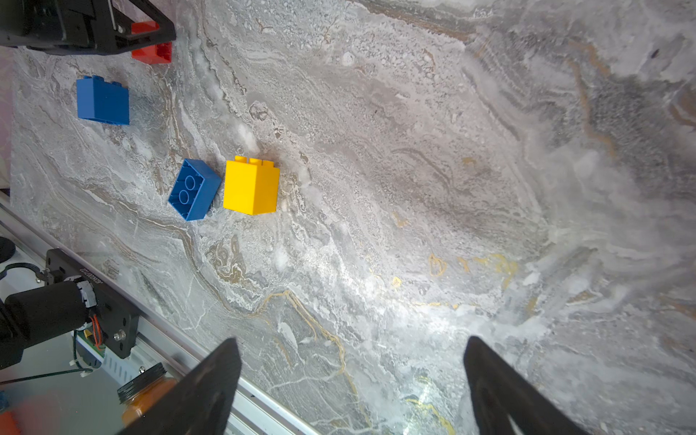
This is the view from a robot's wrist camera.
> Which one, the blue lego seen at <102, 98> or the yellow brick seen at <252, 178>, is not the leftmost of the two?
the yellow brick
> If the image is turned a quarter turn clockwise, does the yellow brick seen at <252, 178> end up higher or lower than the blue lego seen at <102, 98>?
lower
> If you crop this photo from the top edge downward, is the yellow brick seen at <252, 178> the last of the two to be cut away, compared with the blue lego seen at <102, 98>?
yes
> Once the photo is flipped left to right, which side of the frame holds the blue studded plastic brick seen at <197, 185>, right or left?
right
